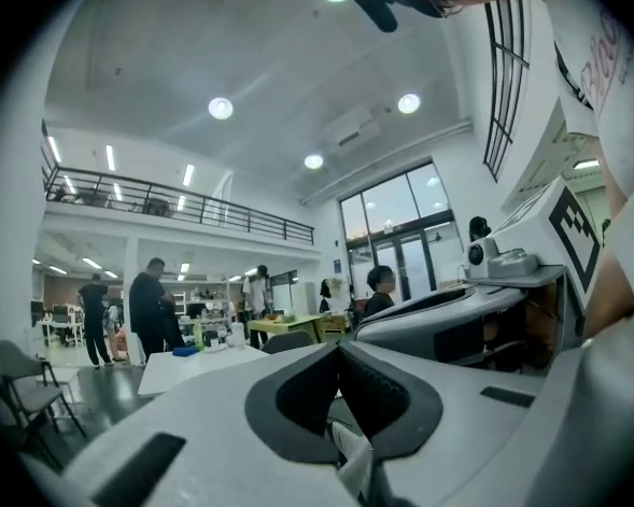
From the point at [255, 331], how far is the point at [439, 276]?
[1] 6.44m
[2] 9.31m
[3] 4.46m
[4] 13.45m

3

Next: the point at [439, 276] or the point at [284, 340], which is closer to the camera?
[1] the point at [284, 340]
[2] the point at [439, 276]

1

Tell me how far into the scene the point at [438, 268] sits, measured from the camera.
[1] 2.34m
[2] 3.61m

2

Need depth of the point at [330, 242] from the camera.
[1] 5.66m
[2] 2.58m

1

